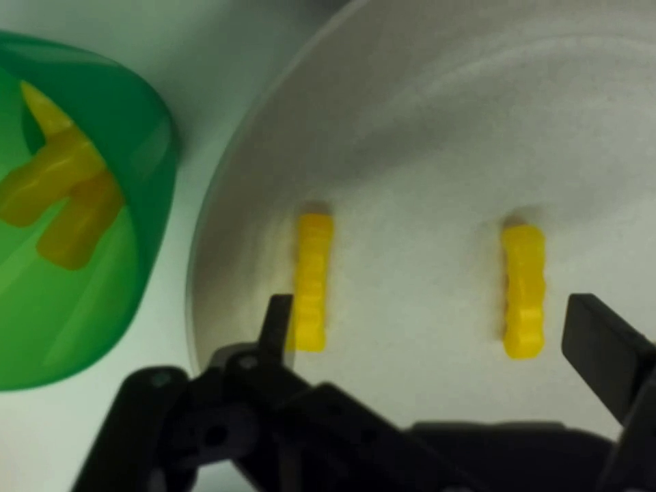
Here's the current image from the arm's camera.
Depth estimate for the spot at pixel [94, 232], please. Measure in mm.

148mm

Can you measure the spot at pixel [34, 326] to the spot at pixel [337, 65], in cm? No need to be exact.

10cm

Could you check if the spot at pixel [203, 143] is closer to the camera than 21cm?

yep

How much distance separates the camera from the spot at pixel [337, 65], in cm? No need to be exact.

14cm

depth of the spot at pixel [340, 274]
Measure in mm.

183mm

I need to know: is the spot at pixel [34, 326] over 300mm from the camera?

nope

